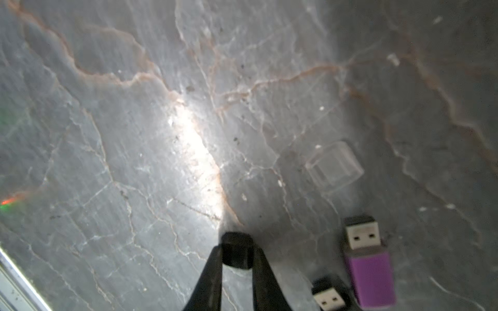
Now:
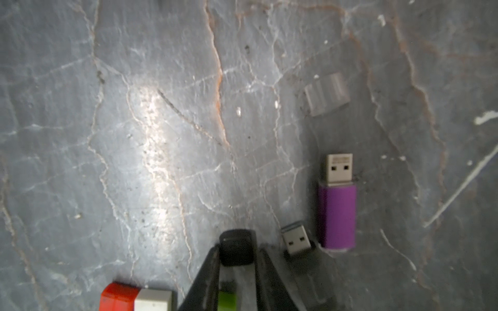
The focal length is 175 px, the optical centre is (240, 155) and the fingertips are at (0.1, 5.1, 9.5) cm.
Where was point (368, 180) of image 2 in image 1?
[405, 234]
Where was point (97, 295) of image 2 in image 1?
out of view
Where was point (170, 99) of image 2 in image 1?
[181, 200]
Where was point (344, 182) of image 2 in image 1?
[373, 248]
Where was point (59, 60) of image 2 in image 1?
[92, 190]
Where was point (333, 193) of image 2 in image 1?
[359, 263]
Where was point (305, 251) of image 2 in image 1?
[340, 309]
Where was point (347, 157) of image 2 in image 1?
[371, 227]
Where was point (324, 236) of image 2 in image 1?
[358, 296]
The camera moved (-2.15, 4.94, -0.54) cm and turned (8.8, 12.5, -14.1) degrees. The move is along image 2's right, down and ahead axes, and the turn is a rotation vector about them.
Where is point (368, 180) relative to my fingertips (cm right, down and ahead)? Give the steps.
Same point in image 1: (405, 234)
Lens distortion: small
With the camera's turn undone = (405, 234) rotated by (-8.8, -12.5, 14.1) degrees = (332, 286)
Disparity in y = 286 - 180 = 106 px
Pixels from centre = 286 - 155 = 131 px
Depth = (focal length * move down - pixels from centre * move ahead) / disparity = (175 * 4.94 - 131 * (-0.54)) / 106 = (864.5 - (-70.74)) / 106 = 935.24 / 106 = 8.8 cm
Right of the camera = (x - centre x) * depth / focal length = (368 - 240) * 8.8 / 175 = 6.4 cm
Down from the camera = (y - centre y) * depth / focal length = (180 - 155) * 8.8 / 175 = 1.3 cm
Offset = (right, down, depth) - fingertips = (6.4, 1.3, 8.8) - (0.1, 5.1, 9.5) = (6.3, -3.8, -0.7) cm
Between the fingers? no
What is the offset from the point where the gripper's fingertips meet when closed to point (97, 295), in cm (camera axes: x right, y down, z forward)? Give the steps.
Same point in image 1: out of view, so can't triangulate
Estimated depth ~ 9.9 cm
Right of the camera ~ -8.1 cm
Down from the camera ~ 7.4 cm
Offset = (right, down, depth) - fingertips = (-8.1, 7.4, 9.9) - (0.1, 5.1, 9.5) = (-8.2, 2.3, 0.4) cm
Between the fingers? no
